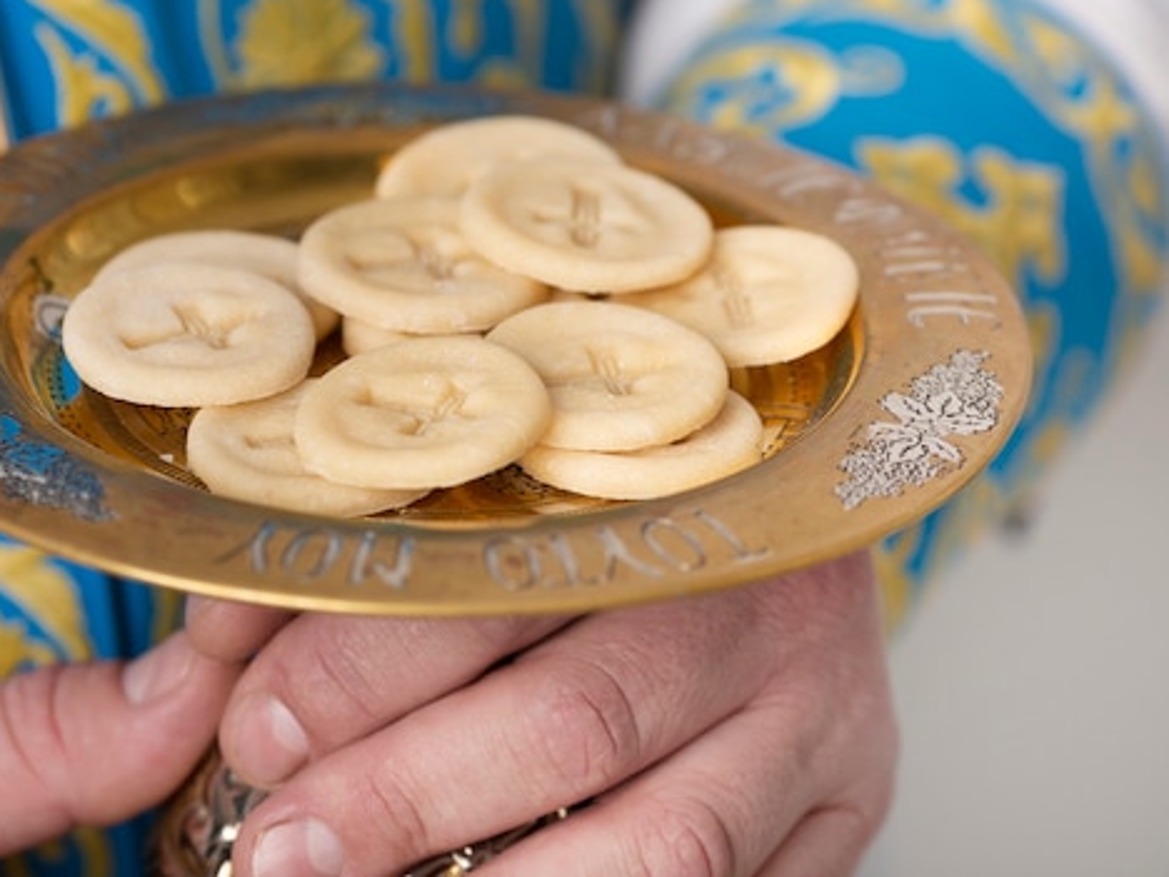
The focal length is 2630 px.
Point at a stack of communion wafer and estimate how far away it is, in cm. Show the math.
Position in the image: (468, 326)
Edge pixels: (71, 356), (850, 303)
Apparent size = √((850 - 71)² + (356 - 303)²) = 781 px
Actual size ≈ 12.1 cm
Distance from the camera = focal length · actual size / apparent size = 2630 · 12.1 / 781 = 40.7 cm
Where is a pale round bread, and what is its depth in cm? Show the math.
Position in the image: (420, 416)
Edge pixels: (295, 433), (548, 396)
Apparent size = √((548 - 295)² + (433 - 396)²) = 256 px
Actual size ≈ 3.7 cm
Distance from the camera = focal length · actual size / apparent size = 2630 · 3.7 / 256 = 38.0 cm
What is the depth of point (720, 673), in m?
0.433
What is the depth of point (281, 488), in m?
0.367
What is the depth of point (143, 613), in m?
0.519
